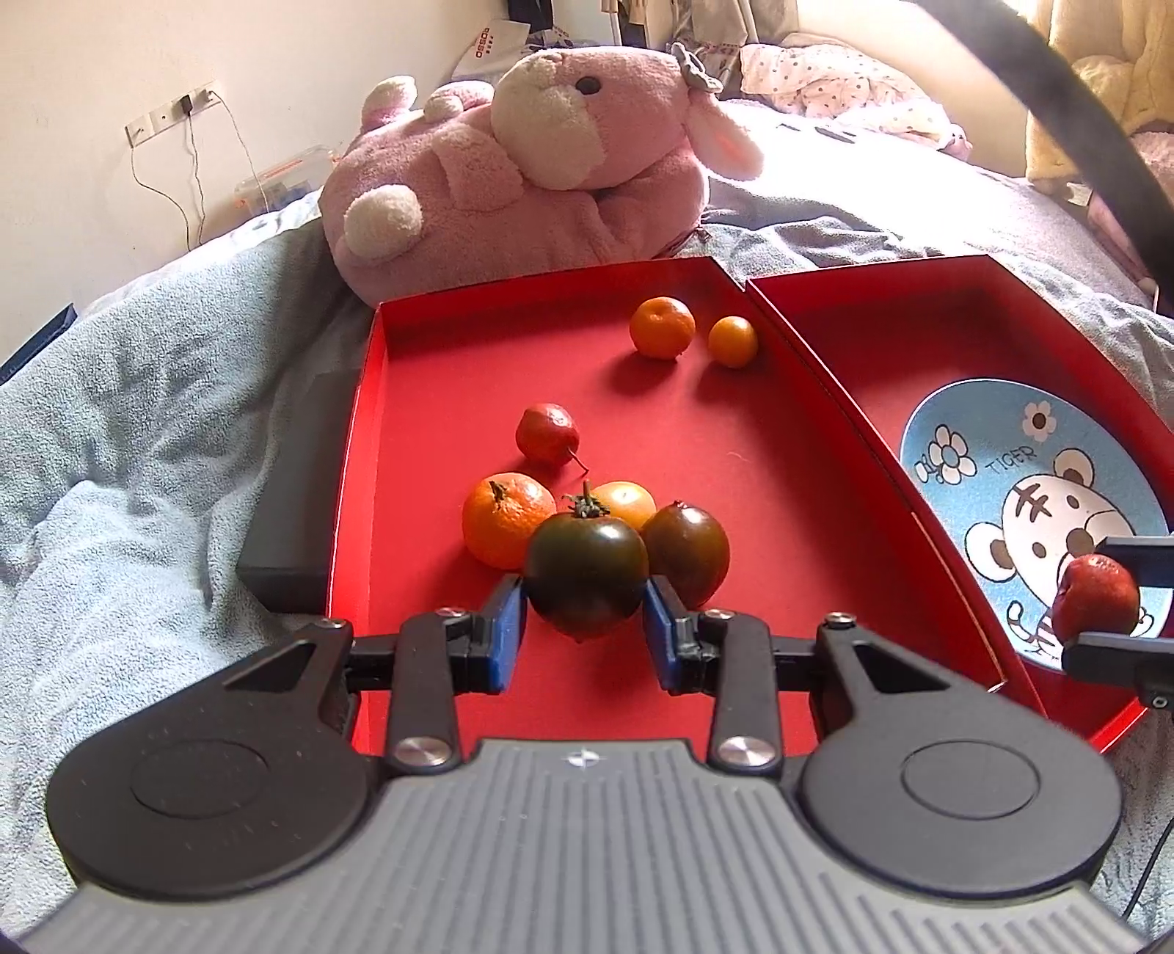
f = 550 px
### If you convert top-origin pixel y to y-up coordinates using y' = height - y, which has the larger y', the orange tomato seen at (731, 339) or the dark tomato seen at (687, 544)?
The orange tomato.

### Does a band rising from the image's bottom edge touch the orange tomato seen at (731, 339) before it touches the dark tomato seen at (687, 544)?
No.

